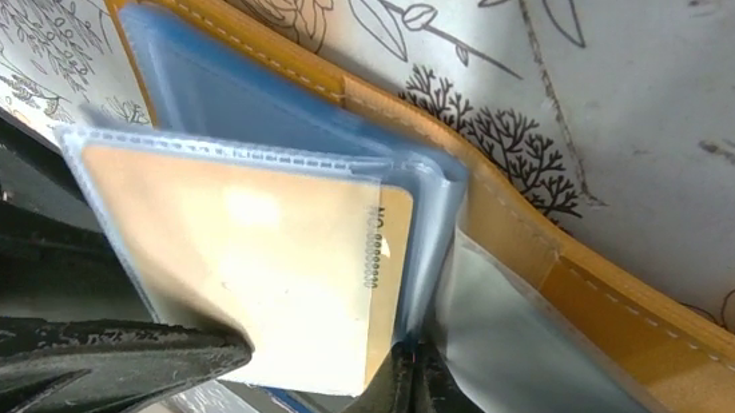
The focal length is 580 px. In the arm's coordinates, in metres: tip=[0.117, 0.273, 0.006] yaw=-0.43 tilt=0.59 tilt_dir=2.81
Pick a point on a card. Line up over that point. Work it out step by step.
Card: pixel (265, 249)
Where the gripper would land: (422, 343)
Error right in the image ≈ -0.021 m
Error up in the image ≈ 0.048 m
Image right, in the arm's axes = (cos(yaw), sin(yaw)) = (cos(-0.43), sin(-0.43)) = (0.909, -0.417)
Image up, in the arm's axes = (-sin(yaw), cos(yaw)) = (0.417, 0.909)
Move = error right × image right + error up × image up = -0.021 × (0.909, -0.417) + 0.048 × (0.417, 0.909) = (0.001, 0.052) m
Goal = tip + move = (0.117, 0.273) + (0.001, 0.052) = (0.118, 0.325) m
Length of the move = √(0.001² + 0.052²) = 0.052 m
Already lined up (within 0.02 m)? 0.052 ≥ 0.02, so no
